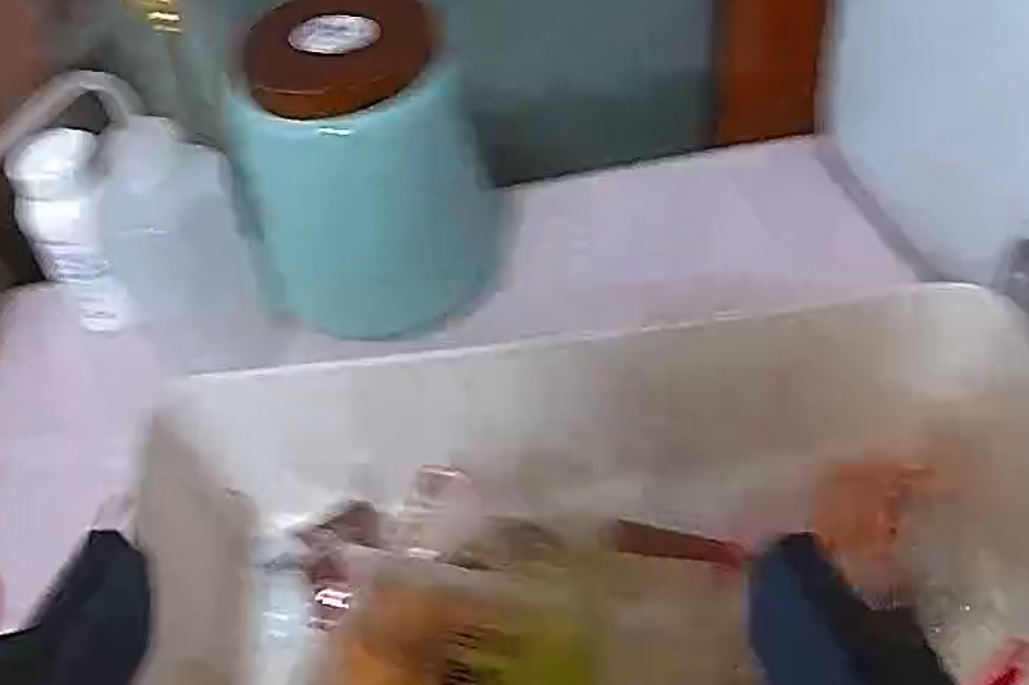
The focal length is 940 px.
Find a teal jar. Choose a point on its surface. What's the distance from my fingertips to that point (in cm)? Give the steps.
Where the fingertips would meet: pixel (438, 547), depth ≈ 13.1 cm
Teal jar: pixel (349, 130), depth ≈ 35.4 cm
Ahead = object depth - fingertip depth = 35.4 - 13.1 = 22.3 cm
Right of the fingertips ≈ -3.4 cm
Down from the fingertips ≈ -10.0 cm
Distance = √(ahead² + right² + down²) = √(22.3² + (-3.4)² + (-10.0)²) = 24.7 cm
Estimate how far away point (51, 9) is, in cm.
41.9
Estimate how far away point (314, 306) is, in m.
0.423
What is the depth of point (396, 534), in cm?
34.2
